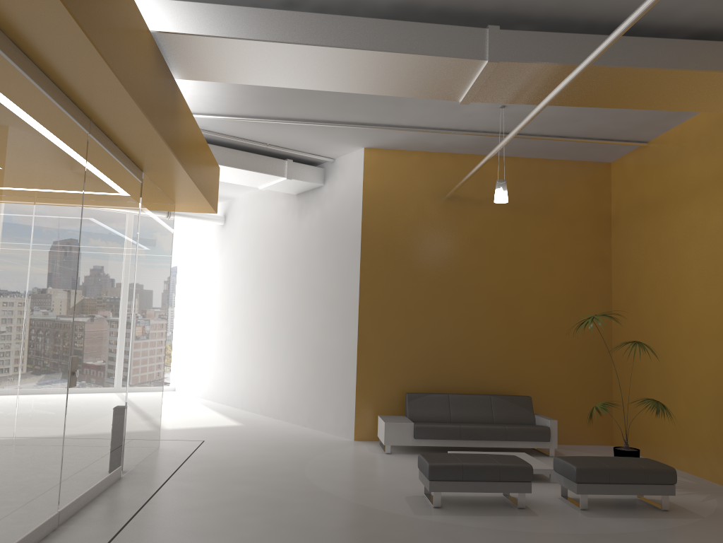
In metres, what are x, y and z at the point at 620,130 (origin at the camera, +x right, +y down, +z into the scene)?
(3.58, -1.94, 8.64)

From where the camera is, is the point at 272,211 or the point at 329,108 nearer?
the point at 329,108

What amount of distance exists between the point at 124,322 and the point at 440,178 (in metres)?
5.42

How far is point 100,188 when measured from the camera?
18.3 feet

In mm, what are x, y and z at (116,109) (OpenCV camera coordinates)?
(-1945, -1283, 4978)

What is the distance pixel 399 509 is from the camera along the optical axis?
5736 millimetres

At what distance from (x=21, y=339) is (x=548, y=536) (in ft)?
13.9

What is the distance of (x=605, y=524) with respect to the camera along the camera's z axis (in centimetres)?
547

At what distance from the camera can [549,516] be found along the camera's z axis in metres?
5.67

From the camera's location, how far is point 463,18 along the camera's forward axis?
5767 millimetres

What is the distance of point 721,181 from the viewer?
292 inches

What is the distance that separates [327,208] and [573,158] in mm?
4086

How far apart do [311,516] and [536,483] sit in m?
2.86

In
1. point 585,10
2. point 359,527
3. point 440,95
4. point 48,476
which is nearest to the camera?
point 48,476

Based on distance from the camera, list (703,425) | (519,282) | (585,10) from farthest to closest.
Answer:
(519,282) > (703,425) > (585,10)

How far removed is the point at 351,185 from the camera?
10030mm

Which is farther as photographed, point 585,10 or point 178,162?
point 178,162

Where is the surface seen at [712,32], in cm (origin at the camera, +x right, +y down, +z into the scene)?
(329, -224, 586)

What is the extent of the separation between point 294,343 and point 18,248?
7.28 metres

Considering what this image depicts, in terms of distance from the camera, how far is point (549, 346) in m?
9.79

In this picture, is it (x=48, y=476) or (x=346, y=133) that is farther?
(x=346, y=133)

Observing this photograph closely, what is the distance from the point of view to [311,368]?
10.6 metres

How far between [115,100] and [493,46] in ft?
10.5
